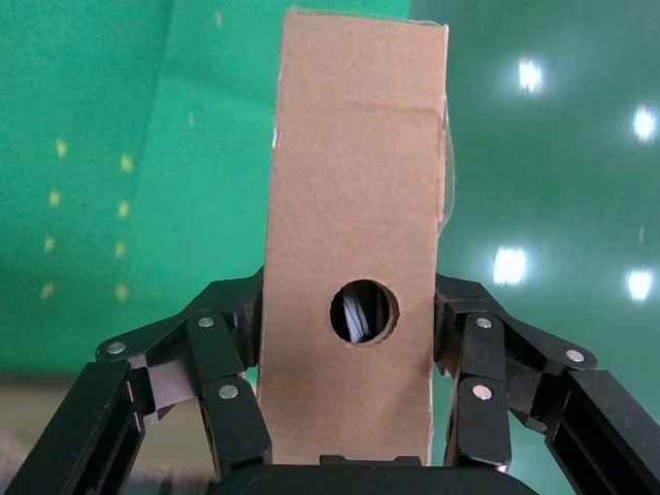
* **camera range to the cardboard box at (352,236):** 0.129 meters
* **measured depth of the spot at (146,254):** 0.541 meters
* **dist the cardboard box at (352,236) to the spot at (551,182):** 0.734 meters
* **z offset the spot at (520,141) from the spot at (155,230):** 0.198 meters
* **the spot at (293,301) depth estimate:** 0.127 meters
